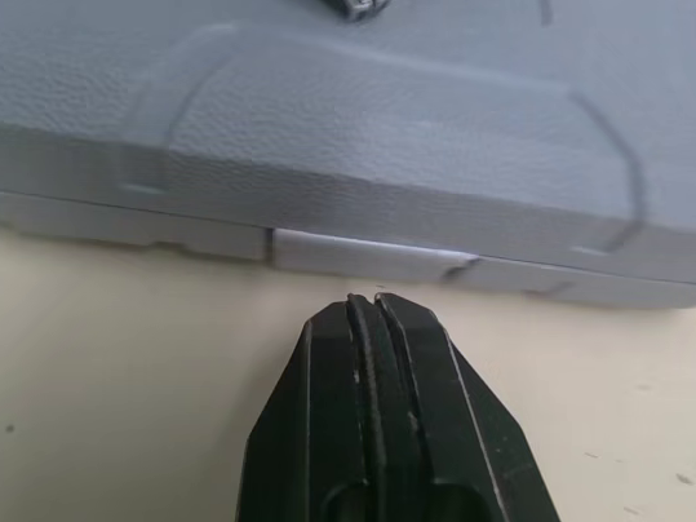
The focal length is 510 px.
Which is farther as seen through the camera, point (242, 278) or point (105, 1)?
point (242, 278)

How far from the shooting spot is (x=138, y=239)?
9.9cm

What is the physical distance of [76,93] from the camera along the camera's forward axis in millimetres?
73

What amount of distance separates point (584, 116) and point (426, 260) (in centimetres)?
3.9

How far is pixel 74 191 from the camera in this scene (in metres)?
0.083

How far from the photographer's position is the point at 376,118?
82mm

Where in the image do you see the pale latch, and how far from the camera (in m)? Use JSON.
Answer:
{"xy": [360, 252], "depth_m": 0.097}

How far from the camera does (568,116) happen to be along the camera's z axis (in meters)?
0.091

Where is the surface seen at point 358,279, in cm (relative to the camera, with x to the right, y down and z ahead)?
(0.2, 0.4, 11.4)

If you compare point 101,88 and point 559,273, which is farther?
point 559,273

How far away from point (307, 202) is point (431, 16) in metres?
0.043

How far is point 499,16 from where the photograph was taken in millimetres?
97

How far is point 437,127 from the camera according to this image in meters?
0.084

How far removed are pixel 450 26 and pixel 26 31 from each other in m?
0.071

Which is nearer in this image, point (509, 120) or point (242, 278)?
point (509, 120)

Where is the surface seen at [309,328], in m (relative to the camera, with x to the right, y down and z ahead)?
(-0.006, 0.010, 0.079)

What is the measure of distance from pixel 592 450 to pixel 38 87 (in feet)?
0.414

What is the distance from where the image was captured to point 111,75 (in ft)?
0.241
